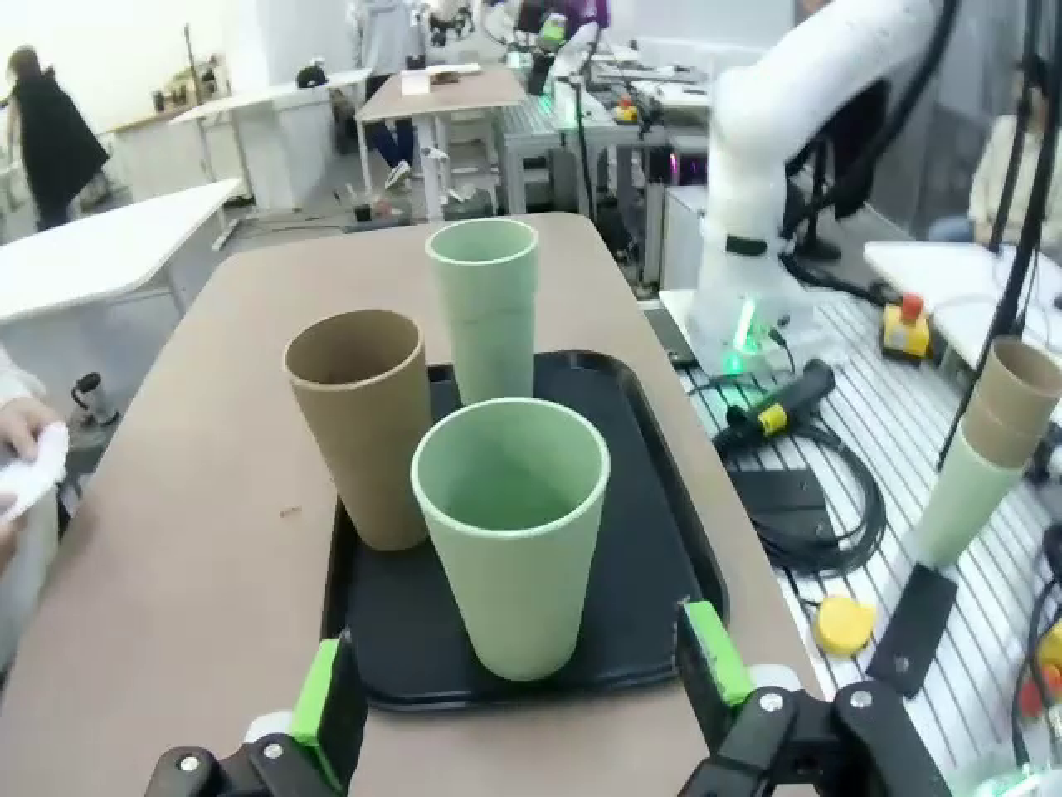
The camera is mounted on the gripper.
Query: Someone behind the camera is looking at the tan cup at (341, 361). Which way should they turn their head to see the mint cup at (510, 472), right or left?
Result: right
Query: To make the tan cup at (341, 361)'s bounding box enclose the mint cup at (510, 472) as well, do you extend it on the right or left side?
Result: right
